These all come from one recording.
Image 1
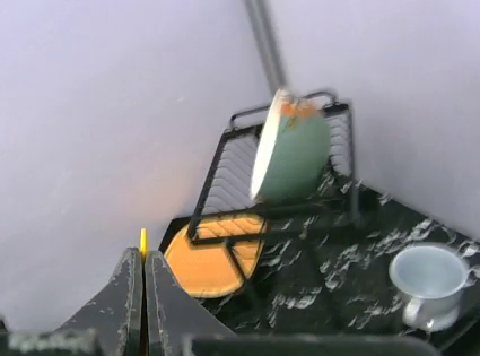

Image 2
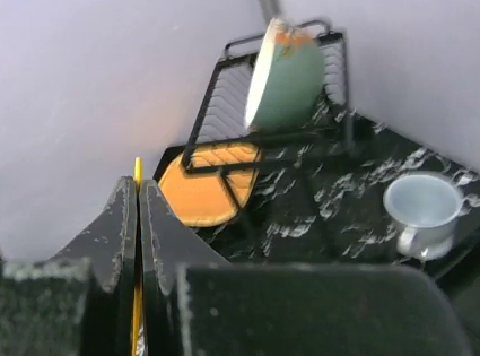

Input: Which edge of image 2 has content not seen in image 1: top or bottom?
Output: bottom
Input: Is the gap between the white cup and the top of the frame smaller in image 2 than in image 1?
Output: yes
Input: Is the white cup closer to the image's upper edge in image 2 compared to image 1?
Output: yes
